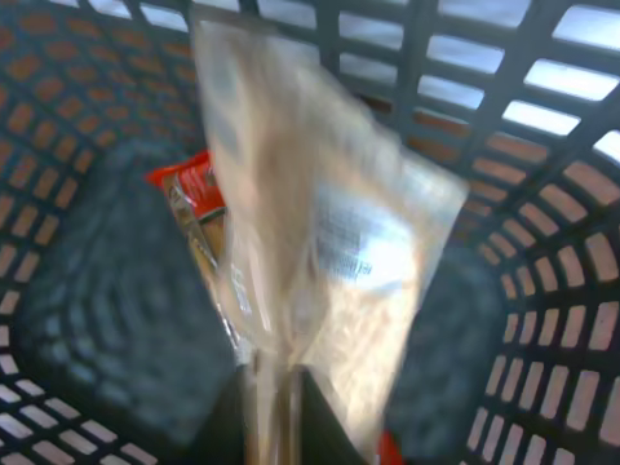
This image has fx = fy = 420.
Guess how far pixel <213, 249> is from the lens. 12.0 inches
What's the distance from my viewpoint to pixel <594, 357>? 7.7 inches
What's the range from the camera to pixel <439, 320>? 12.3 inches
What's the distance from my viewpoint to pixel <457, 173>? 9.2 inches
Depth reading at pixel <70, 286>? 13.7 inches
